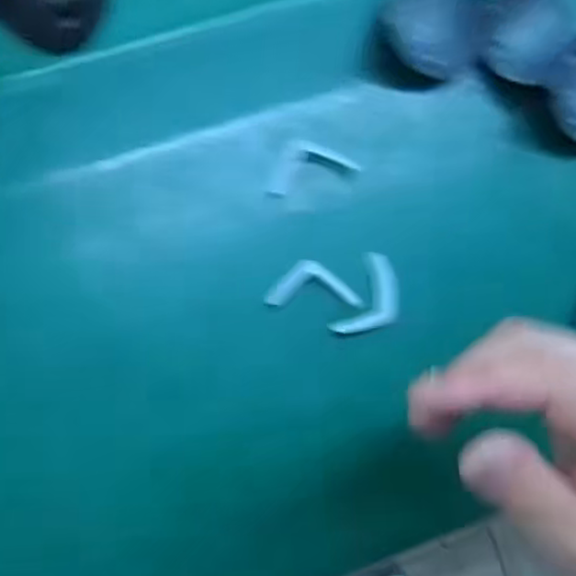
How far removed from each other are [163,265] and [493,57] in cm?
21.0

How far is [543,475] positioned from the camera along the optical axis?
0.729 ft

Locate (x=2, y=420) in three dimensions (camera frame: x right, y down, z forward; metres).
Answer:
(-0.163, 0.076, 0.355)

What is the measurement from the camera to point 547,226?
0.388m

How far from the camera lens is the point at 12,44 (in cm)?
34.6

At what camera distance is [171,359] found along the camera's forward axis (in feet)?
1.156

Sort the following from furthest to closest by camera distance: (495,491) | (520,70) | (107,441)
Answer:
1. (520,70)
2. (107,441)
3. (495,491)

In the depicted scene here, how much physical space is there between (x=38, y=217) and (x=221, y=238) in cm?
10.4

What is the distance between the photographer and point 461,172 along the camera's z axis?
1.247 feet

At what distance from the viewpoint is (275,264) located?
355mm

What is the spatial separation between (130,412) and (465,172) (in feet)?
0.745

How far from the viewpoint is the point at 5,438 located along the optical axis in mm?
354

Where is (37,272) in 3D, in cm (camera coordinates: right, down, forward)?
(-14.2, -0.8, 36.3)

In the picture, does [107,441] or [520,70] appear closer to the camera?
[107,441]

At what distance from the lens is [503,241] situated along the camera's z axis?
381 millimetres

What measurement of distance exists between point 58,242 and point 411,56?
0.711 feet

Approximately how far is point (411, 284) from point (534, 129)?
4.38 inches

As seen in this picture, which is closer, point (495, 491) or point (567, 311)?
point (495, 491)

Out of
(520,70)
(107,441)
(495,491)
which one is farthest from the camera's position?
(520,70)

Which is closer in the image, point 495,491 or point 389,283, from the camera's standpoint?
point 495,491

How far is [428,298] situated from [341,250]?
0.177 feet

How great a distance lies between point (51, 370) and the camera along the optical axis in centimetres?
35.9

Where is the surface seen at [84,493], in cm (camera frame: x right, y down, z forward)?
(-11.3, 11.5, 34.3)
